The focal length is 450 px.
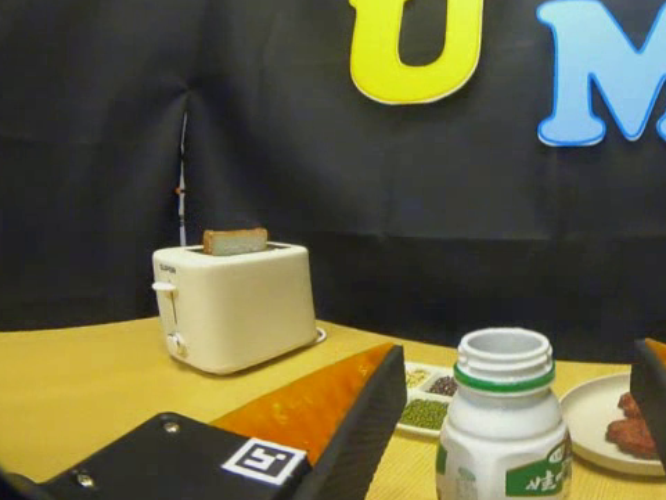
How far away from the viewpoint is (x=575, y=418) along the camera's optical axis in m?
0.315

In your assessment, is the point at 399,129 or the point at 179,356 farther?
the point at 399,129

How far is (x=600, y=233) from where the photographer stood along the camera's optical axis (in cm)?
58.1

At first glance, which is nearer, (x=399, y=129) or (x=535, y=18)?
(x=535, y=18)

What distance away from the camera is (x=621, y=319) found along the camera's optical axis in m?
0.583

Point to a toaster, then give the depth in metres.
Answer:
(237, 308), 0.556 metres

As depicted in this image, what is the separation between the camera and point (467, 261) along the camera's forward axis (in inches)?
28.17

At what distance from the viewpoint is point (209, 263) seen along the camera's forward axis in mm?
523

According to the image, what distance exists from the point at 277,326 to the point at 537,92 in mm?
551

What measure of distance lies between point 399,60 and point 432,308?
50.5 cm

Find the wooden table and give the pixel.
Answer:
(42,391)

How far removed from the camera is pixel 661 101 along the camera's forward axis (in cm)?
49.1

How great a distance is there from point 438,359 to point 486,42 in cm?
56.8

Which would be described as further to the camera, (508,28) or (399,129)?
(399,129)

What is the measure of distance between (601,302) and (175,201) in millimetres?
942

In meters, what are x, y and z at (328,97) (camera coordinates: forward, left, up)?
(0.842, 0.022, 0.329)

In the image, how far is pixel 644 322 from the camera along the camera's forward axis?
562 millimetres

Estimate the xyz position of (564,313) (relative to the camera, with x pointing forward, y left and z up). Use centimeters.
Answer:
(63.5, -34.6, -12.5)

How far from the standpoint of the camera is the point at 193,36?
3.379 feet
